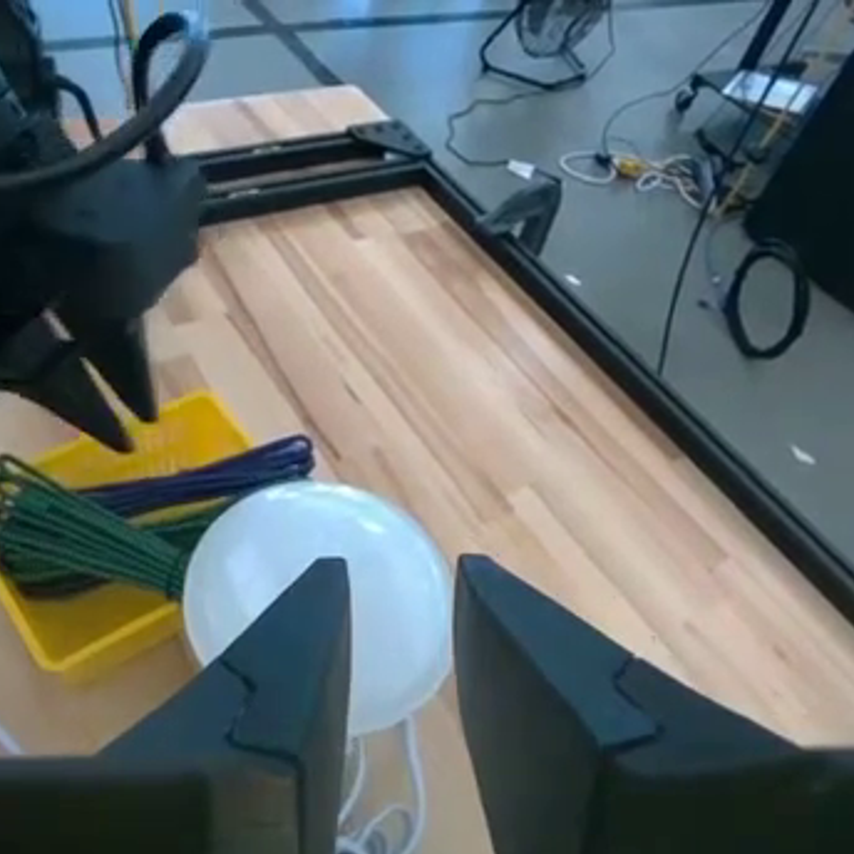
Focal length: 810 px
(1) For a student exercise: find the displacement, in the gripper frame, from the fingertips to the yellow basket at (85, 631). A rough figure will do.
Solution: Left 139 millimeters, down 177 millimeters, forward 259 millimeters
